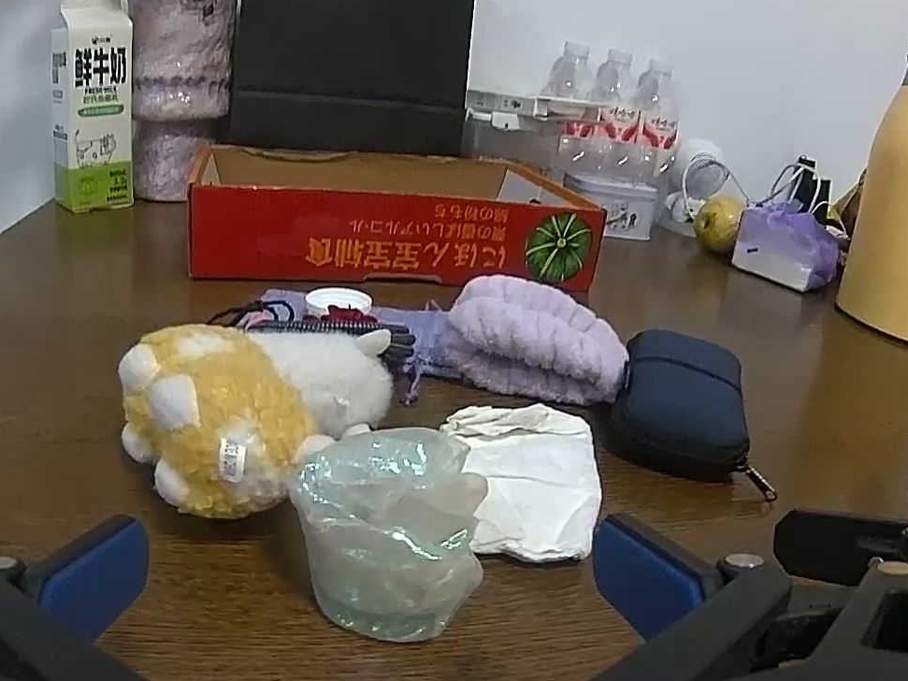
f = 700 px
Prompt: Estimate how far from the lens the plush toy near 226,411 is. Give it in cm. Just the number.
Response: 21.8

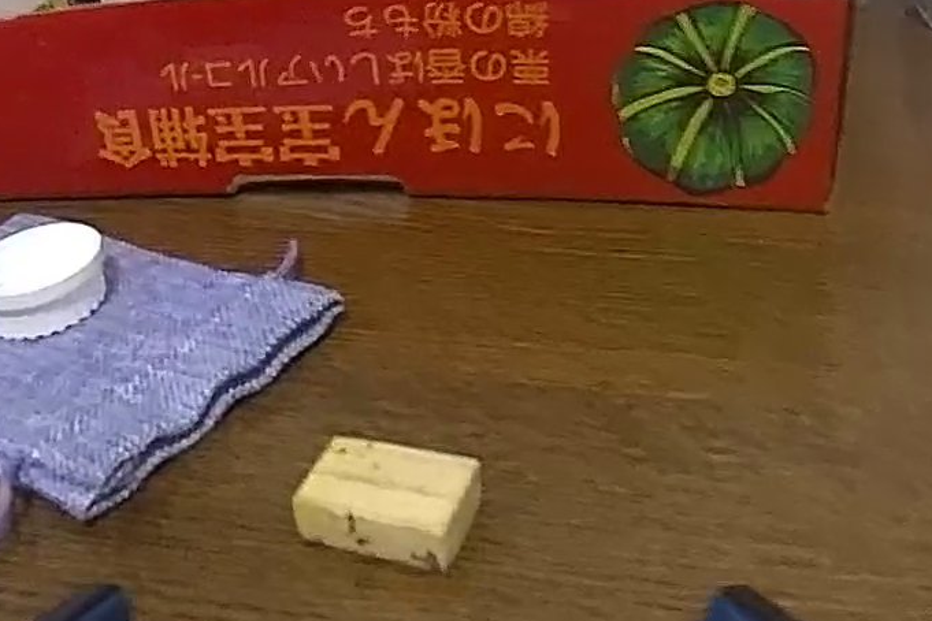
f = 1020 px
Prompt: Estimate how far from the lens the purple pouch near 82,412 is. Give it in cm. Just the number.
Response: 22.9

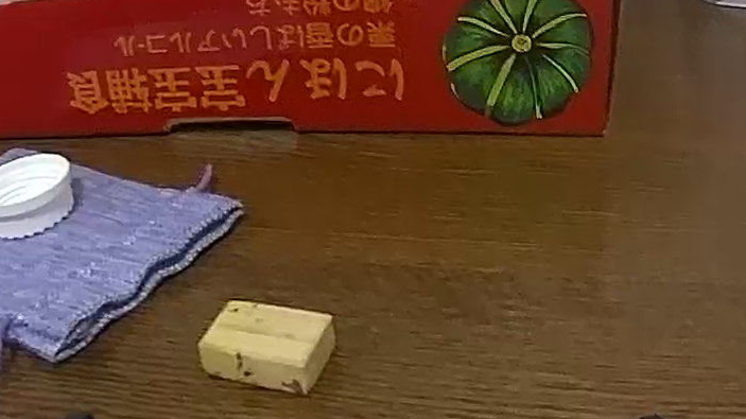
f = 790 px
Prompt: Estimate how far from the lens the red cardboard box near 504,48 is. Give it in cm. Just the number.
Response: 30.2

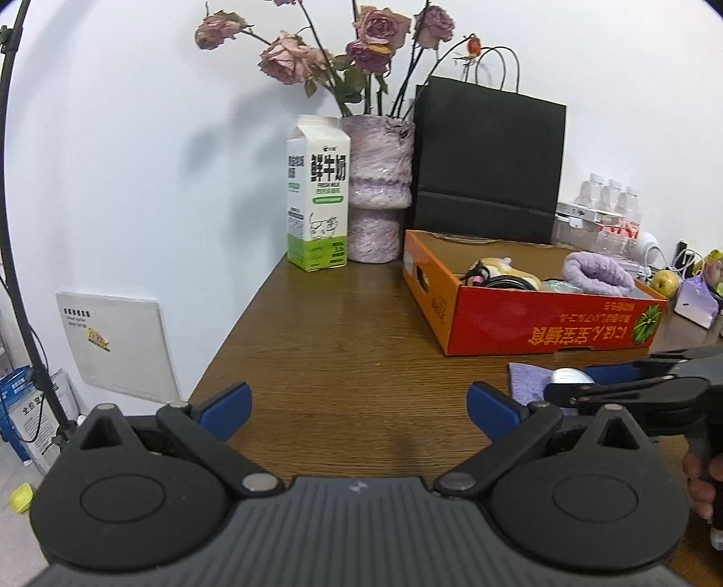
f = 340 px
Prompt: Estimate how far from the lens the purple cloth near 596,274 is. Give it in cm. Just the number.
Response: 35.3

